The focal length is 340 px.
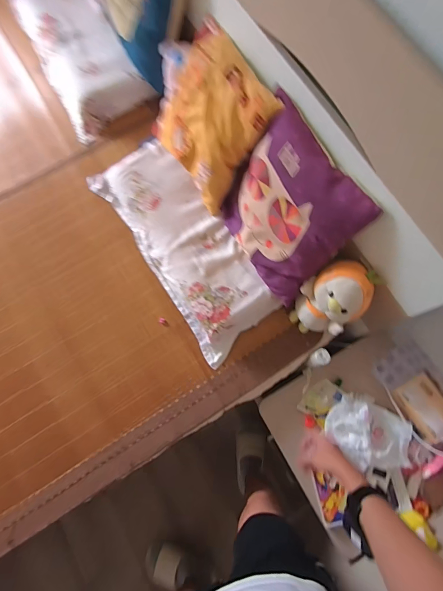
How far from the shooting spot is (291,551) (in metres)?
0.63

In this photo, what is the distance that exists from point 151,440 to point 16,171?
0.89 meters

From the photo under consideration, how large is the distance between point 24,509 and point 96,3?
1479mm

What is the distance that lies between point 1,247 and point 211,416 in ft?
2.52

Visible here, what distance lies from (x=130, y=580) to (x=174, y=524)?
225 mm

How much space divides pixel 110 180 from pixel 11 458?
78.3 centimetres

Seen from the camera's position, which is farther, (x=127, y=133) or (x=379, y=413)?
(x=127, y=133)

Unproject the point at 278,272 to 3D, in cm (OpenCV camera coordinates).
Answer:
(13.9, -5.5, 80.9)

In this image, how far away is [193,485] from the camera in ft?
4.49

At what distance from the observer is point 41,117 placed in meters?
1.06

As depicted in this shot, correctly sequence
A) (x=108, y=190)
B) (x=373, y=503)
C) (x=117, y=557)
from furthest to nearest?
(x=117, y=557), (x=108, y=190), (x=373, y=503)

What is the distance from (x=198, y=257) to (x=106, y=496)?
3.473ft

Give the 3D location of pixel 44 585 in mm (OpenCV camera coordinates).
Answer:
(-627, 1024, 1224)

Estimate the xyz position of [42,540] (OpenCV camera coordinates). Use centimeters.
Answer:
(-65.8, 90.0, 127.2)

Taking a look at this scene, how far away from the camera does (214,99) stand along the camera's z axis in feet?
2.50

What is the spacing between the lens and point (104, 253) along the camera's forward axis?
3.211 feet

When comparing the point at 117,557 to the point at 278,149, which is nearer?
the point at 278,149

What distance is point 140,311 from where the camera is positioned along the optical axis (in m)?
0.95

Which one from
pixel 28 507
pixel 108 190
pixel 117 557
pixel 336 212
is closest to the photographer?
pixel 336 212

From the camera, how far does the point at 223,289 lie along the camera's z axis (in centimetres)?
87.9

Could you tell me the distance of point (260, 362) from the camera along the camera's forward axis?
903 millimetres

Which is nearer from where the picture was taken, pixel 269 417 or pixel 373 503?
pixel 373 503

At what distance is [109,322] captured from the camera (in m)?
0.95
